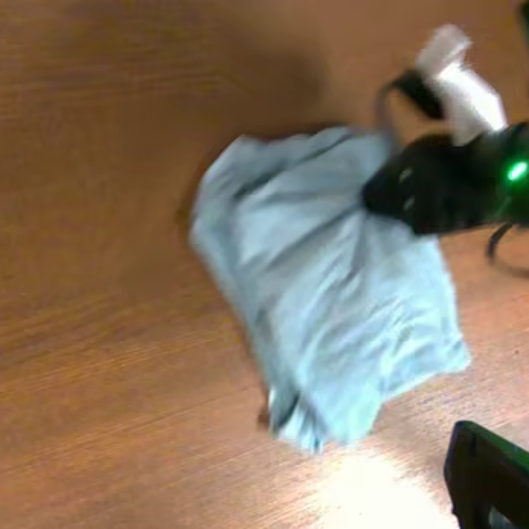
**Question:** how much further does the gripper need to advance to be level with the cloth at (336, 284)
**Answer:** 28 centimeters

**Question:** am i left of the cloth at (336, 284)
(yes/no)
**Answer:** yes

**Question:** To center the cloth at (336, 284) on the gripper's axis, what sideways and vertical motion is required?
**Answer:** 9 centimeters right / 11 centimeters down

